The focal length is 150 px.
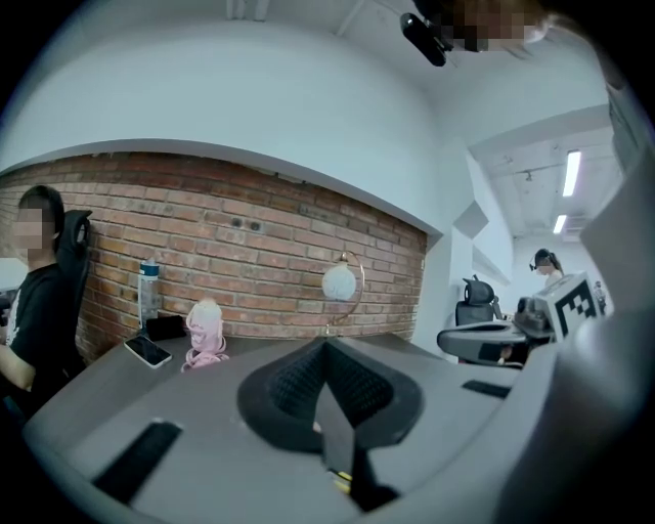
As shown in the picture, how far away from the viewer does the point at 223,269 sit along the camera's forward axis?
50.9cm

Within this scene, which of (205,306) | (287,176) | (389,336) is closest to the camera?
(205,306)

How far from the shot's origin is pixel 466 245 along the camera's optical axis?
0.903 m

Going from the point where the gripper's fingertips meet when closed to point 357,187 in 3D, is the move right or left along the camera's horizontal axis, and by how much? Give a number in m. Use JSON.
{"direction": "right", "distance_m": 0.115}

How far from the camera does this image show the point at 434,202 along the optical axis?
816 millimetres

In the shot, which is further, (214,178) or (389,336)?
(389,336)

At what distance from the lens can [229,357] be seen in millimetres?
385

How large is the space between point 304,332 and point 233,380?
36.4cm

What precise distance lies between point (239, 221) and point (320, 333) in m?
0.582

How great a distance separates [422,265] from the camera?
96.2cm

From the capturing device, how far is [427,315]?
887 mm

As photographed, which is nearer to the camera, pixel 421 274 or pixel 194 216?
pixel 194 216

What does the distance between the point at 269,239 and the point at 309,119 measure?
0.518 metres

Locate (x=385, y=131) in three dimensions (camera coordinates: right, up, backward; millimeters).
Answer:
(312, 697, -652)

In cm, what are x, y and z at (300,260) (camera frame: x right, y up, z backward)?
(-10.9, 0.5, -62.9)

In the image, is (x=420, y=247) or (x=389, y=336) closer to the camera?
(x=389, y=336)

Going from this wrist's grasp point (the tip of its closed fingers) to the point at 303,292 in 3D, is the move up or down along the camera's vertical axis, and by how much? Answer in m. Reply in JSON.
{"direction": "down", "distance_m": 0.074}

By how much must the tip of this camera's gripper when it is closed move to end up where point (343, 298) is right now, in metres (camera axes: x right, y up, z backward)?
(0.052, -0.080, -0.441)

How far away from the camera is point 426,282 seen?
3.078ft

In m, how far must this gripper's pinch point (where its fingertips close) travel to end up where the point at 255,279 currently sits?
0.528

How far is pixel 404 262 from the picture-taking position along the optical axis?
886mm

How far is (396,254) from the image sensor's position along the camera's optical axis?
854mm

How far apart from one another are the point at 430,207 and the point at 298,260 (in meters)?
0.815

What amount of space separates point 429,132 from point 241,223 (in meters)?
1.454

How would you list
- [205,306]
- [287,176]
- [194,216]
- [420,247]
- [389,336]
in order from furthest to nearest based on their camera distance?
1. [420,247]
2. [389,336]
3. [287,176]
4. [194,216]
5. [205,306]

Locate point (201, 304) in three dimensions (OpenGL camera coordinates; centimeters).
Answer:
(-36.7, -12.5, -37.1)

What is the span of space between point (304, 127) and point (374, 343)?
981 millimetres
